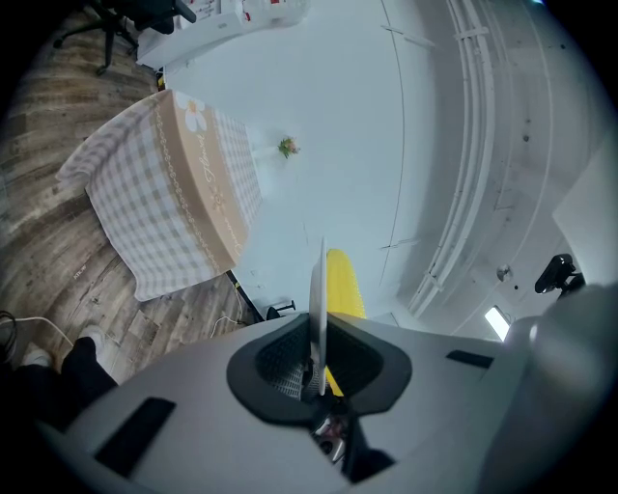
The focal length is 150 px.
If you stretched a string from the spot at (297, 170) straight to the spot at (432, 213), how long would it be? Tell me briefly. 1.63 meters
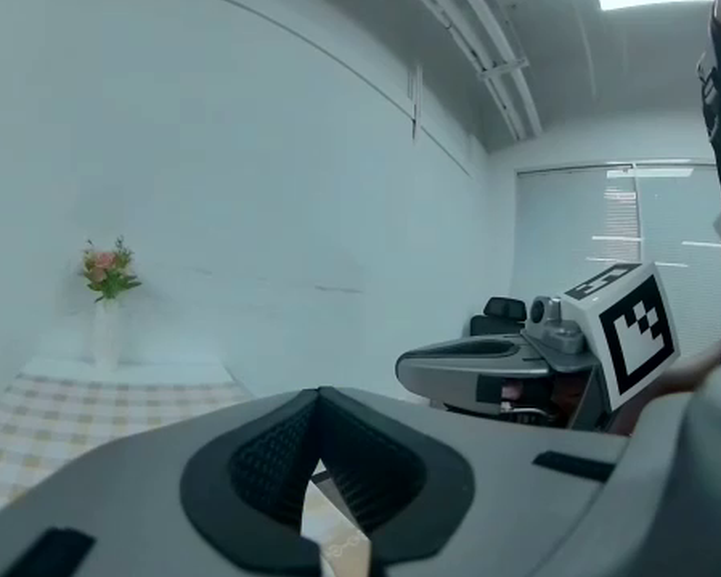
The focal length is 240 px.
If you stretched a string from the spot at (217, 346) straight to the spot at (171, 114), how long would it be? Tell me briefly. 0.73 meters
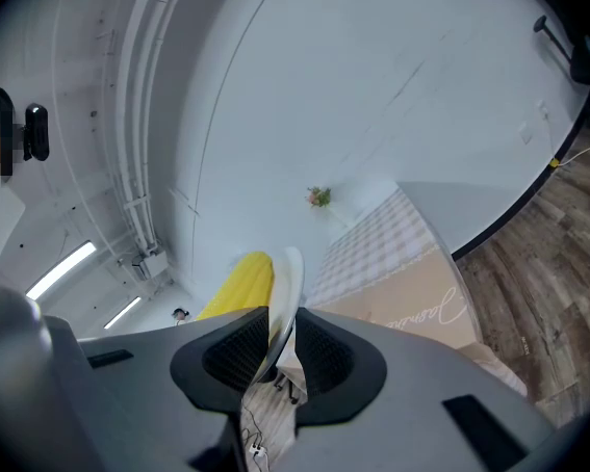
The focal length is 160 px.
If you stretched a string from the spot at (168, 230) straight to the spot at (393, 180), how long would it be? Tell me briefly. 3.12 meters
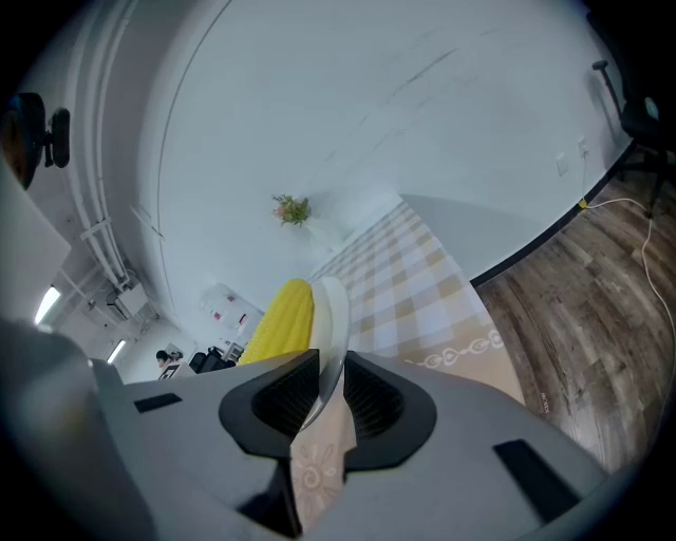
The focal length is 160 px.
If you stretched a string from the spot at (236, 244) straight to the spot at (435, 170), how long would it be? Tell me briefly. 1.13 meters
